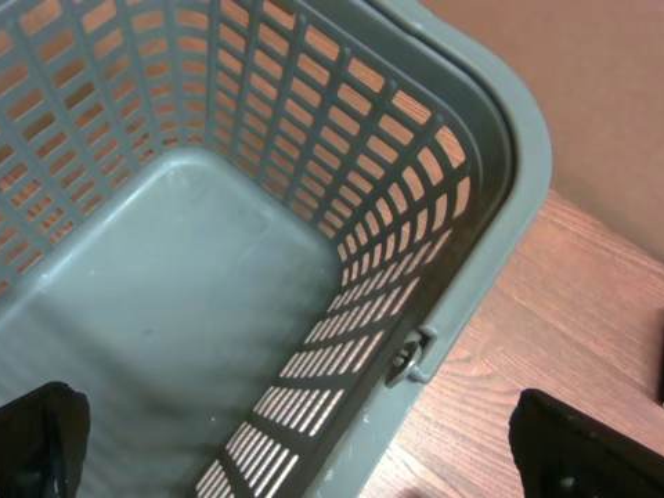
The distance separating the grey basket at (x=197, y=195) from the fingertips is 15.5 in.
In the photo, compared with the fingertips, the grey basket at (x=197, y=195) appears higher.
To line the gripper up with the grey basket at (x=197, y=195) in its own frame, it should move 4.0 in left and 3.2 in down.
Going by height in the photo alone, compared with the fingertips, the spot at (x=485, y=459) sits lower.
